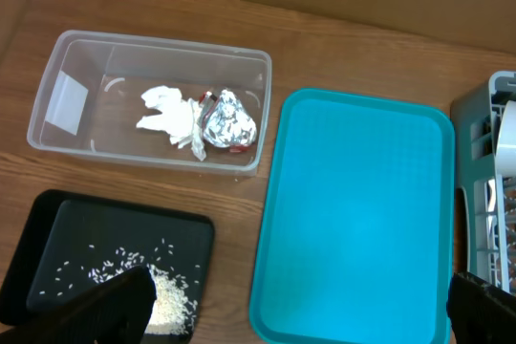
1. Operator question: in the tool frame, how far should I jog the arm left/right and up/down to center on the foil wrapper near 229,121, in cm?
left by 11.5 and down by 7.0
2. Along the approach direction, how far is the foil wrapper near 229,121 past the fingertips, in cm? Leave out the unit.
40.4
